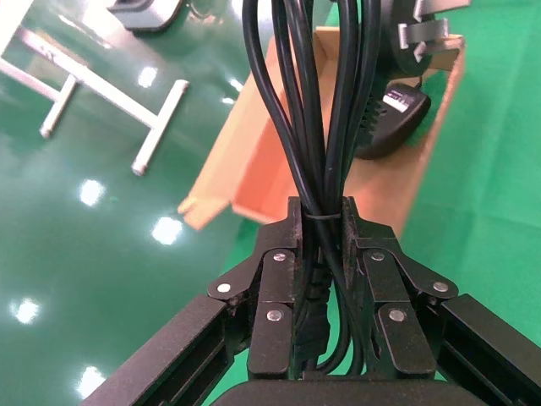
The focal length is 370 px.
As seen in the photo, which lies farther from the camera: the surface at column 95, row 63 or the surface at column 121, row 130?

The surface at column 95, row 63 is further.

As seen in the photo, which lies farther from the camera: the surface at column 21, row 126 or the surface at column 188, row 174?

The surface at column 21, row 126 is further.

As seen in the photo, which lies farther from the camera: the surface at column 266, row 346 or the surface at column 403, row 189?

The surface at column 403, row 189 is further.

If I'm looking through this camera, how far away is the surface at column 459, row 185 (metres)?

That's 0.35 m.

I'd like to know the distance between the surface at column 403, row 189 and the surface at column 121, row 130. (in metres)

Somewhere around 1.84 m.

